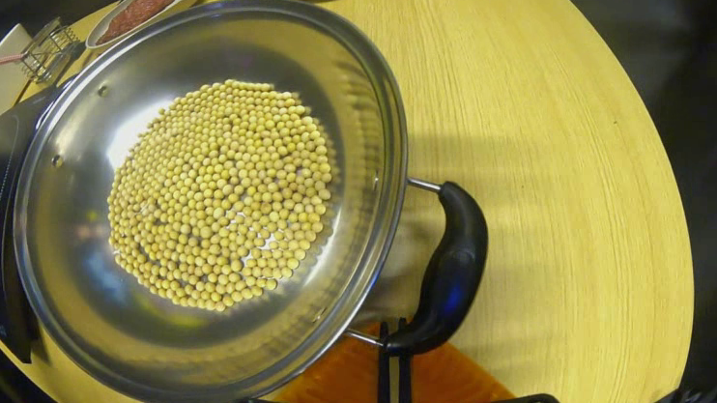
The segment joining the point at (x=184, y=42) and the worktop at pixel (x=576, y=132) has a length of 339 millimetres.
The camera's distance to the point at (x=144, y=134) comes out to 208 millimetres.
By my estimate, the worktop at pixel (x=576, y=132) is 212 millimetres from the camera.
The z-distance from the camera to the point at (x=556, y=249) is 181 millimetres.
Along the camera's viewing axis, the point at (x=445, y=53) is 245 millimetres out.
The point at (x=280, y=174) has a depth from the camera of 191 millimetres.
